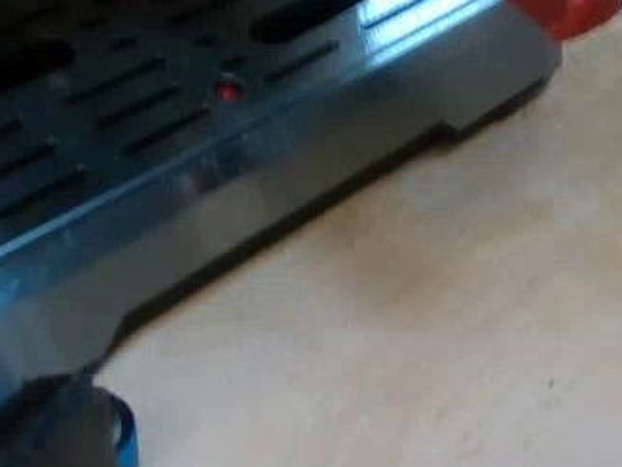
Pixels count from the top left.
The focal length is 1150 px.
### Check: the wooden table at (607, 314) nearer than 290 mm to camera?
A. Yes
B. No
B. No

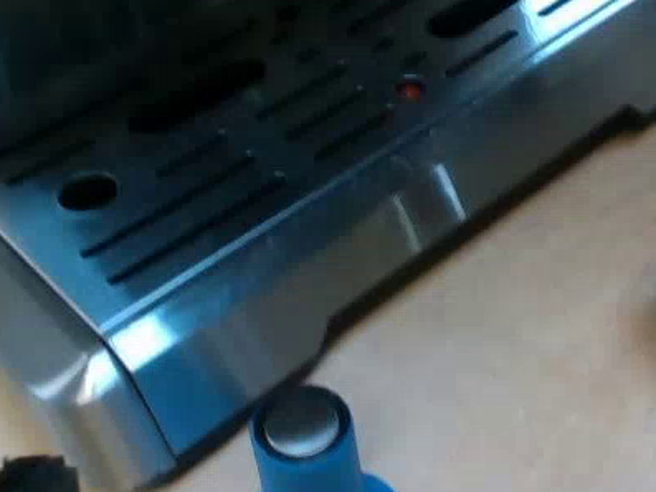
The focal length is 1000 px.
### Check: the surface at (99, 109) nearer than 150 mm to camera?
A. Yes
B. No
B. No

